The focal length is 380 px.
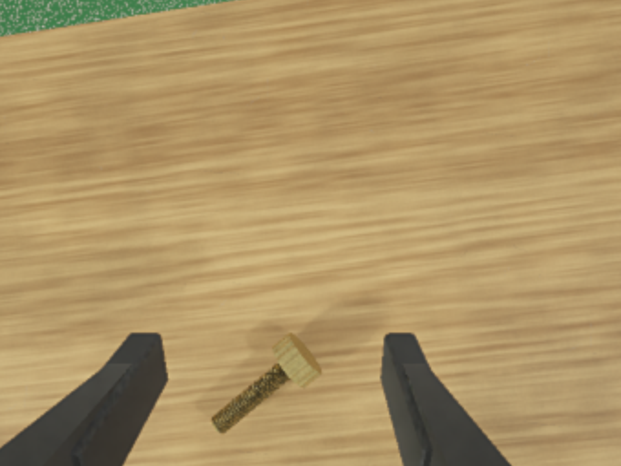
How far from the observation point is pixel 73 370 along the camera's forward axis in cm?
22.9

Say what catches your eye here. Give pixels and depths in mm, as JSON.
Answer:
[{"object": "bolt", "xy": [271, 381], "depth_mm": 199}]

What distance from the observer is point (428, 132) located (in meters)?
0.231

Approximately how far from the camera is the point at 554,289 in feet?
0.694

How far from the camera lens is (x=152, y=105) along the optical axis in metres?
0.249

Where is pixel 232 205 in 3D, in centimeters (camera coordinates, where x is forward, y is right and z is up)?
(23.5, -4.6, 1.5)

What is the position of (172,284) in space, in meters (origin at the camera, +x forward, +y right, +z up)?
(0.231, -0.082, -0.032)

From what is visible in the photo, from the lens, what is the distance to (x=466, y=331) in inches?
8.36

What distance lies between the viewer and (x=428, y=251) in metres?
0.221

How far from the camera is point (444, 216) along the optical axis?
0.223m

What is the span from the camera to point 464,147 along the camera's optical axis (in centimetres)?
22.8
